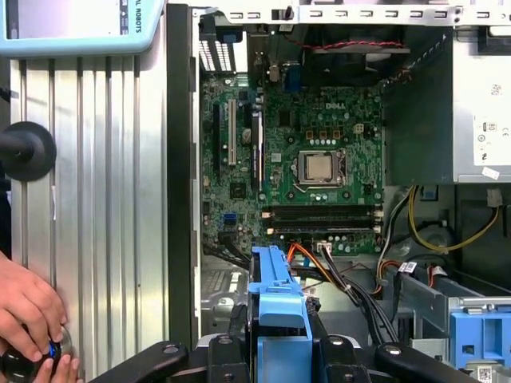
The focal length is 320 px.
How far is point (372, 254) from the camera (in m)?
0.433
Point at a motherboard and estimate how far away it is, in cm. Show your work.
Location: (293, 167)
Opposite edges: (289, 244), (293, 91)
Span in the image = sqrt((293 - 289)^2 + (244 - 91)^2) = 153 px
True span: about 20.6 cm
Distance = focal length * true span / span in the image = 320 * 20.6 / 153 = 43.1 cm
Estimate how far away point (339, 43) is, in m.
0.279
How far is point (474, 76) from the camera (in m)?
0.287
